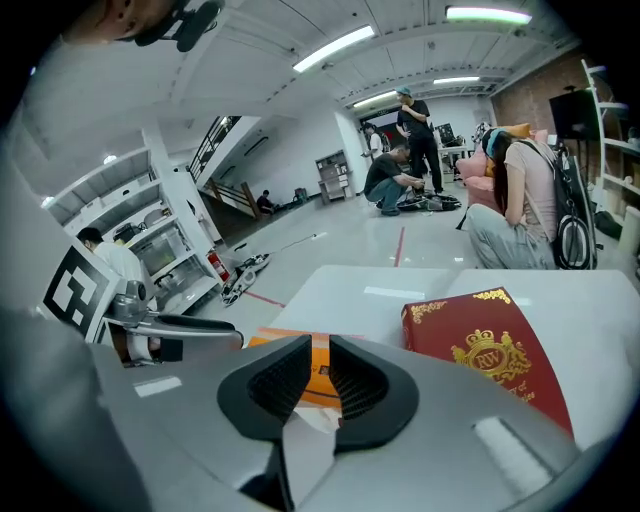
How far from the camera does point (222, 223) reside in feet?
12.86

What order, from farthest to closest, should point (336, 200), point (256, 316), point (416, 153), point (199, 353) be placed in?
point (336, 200)
point (416, 153)
point (256, 316)
point (199, 353)

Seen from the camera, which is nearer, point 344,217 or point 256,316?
point 256,316

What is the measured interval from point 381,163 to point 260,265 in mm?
1863

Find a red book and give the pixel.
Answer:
[489, 350]

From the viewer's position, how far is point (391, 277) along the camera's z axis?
13.10 inches

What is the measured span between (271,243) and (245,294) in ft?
4.35

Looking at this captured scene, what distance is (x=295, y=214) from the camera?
324.0cm

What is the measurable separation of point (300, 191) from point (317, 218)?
6.145ft

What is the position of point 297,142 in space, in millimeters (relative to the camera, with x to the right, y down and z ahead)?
(-622, -3305, 3564)

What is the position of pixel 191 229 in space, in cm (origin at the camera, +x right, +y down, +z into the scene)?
(-158.6, -38.6, 151.8)

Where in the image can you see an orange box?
[318, 376]

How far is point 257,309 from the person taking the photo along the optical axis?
3.610 feet

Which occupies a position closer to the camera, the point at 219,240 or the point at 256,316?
the point at 256,316

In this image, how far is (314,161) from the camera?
372.3 cm

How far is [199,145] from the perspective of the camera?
384.7 centimetres

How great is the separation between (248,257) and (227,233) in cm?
238.0

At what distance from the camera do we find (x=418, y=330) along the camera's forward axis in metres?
0.16

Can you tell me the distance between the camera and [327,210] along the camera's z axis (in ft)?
10.76
